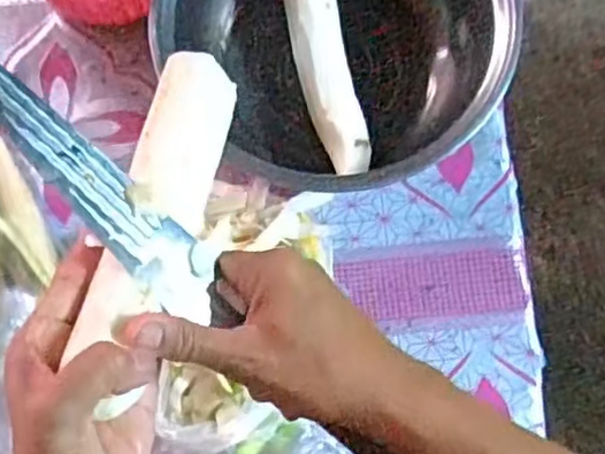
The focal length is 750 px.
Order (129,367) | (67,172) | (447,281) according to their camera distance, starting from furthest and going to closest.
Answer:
(447,281)
(67,172)
(129,367)

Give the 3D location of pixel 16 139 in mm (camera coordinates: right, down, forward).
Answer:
(-129, -39, 335)

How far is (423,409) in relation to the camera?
328 millimetres

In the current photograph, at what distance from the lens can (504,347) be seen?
2.060 feet

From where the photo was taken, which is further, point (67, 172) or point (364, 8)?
point (364, 8)

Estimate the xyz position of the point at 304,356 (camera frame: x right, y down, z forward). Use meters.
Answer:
(0.000, 0.059, 0.335)

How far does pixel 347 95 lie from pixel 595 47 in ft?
3.408

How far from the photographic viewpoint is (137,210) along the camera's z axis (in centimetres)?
35.3

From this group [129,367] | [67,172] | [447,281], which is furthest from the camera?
[447,281]

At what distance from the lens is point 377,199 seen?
26.06 inches

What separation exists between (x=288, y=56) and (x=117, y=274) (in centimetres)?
38.2

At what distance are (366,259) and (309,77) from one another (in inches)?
6.30

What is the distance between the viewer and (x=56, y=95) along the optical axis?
0.681 m

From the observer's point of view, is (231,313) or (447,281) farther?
(447,281)

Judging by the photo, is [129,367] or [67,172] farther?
[67,172]

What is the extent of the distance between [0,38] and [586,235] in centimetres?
100.5

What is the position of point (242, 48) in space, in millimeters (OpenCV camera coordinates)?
(-56, -158, 689)

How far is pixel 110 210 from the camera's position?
34.7 cm

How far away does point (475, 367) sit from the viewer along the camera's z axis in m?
0.623

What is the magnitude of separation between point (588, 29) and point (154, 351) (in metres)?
1.416

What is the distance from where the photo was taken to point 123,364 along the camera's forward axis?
11.69 inches

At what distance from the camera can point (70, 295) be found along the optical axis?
346mm

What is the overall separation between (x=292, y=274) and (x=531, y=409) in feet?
1.143
